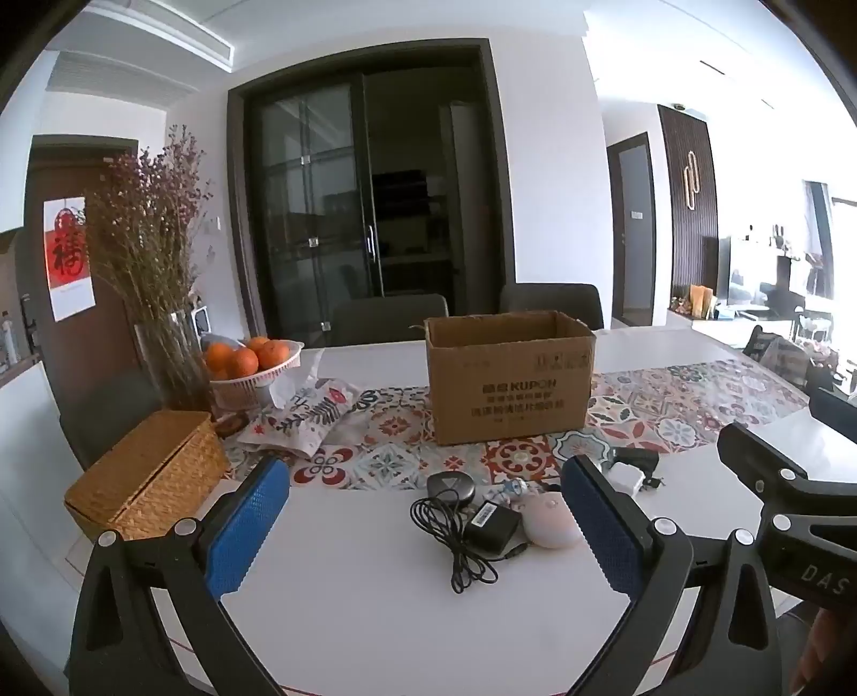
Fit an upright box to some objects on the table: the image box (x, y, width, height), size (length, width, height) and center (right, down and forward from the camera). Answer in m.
1. black power adapter: [463, 501, 59, 54]; [0.049, 0.044, 0.034]; [0.065, 0.183, 0.288] m

